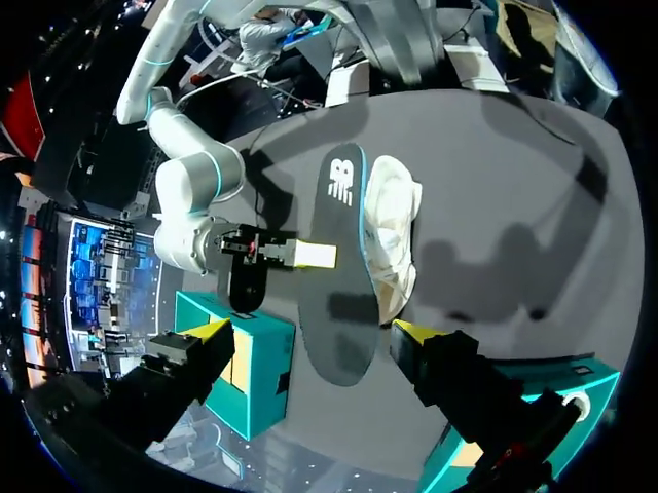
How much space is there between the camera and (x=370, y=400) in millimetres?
367

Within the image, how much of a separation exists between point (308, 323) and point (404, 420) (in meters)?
0.353

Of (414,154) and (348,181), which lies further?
(414,154)

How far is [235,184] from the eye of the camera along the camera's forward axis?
37.6 centimetres

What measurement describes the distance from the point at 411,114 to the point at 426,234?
0.979ft

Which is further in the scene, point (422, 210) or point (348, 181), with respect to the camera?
point (422, 210)

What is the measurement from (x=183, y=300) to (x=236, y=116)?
7.839ft

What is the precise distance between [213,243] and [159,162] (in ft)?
7.435

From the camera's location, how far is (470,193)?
13.46 inches

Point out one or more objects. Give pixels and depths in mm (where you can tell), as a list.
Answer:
- shoe (397,231)
- insole (335,277): 211 mm

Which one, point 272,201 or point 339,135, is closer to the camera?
point 339,135

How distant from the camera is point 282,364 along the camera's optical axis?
0.443 meters

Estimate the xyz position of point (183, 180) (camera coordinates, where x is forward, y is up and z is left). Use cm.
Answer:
(28.0, 10.2, 21.5)

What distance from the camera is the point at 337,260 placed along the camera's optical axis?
21.3 centimetres

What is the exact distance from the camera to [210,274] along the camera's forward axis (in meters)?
0.692

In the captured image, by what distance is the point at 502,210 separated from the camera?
304 millimetres

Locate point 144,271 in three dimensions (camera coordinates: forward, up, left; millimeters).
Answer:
(2841, -449, 3077)

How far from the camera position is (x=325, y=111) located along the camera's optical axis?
0.556 metres
